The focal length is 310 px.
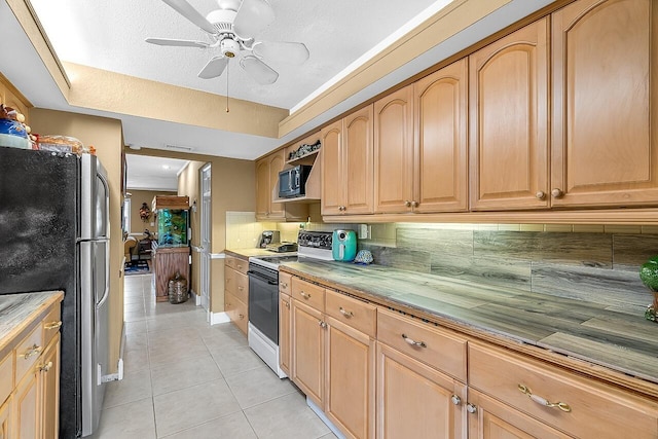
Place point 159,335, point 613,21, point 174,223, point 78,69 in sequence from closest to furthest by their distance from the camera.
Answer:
point 613,21, point 78,69, point 159,335, point 174,223

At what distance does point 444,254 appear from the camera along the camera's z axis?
2039 millimetres

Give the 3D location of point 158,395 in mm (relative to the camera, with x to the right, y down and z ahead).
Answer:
(-1299, 1343, 2348)

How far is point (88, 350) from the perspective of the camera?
1705 mm

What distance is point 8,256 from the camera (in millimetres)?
1499

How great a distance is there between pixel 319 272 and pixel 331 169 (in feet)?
3.02

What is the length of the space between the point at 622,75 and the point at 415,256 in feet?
4.78

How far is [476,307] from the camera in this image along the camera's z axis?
130cm

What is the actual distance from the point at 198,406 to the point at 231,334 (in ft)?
4.60

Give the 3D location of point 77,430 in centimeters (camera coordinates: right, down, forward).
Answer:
(-136, 114, 167)

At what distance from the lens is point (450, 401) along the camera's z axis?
3.89 ft

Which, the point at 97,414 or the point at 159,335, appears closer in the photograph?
the point at 97,414

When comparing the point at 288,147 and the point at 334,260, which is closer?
the point at 334,260

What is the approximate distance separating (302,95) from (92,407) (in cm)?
261

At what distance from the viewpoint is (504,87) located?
1.39m

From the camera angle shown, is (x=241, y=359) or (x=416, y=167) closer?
(x=416, y=167)

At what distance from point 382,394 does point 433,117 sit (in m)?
1.48

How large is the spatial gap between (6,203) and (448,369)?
2162 mm

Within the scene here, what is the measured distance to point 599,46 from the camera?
109cm

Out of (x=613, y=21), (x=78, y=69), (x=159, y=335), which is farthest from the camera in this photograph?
(x=159, y=335)

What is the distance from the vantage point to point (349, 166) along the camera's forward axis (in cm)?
240

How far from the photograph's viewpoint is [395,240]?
95.7 inches

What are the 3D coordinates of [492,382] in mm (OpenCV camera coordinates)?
(559, 558, 1049)
